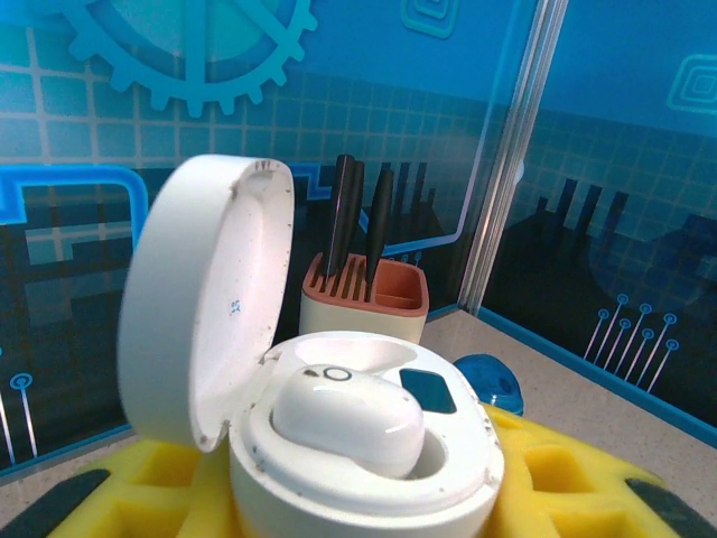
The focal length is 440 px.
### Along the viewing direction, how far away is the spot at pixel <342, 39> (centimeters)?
Along the camera's viewing axis, the spot at pixel <342, 39> is 52.6 cm out.

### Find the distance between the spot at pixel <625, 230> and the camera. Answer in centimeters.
Seen from the camera, the spot at pixel <625, 230> lies at a depth of 72.7 cm.

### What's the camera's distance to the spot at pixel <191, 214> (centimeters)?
From the lens, the spot at pixel <191, 214> is about 4.5 cm away.

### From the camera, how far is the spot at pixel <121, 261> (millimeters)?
The estimated depth of the spot at pixel <121, 261> from the camera is 451 mm.

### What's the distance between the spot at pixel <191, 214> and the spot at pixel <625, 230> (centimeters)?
The distance separating the spot at pixel <191, 214> and the spot at pixel <625, 230> is roughly 82.8 cm.

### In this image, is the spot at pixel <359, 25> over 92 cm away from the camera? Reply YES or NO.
NO.

